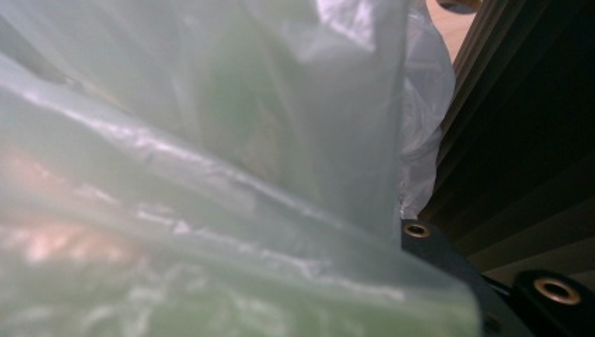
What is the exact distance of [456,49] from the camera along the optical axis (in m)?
0.296

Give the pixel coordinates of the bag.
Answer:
[211,174]
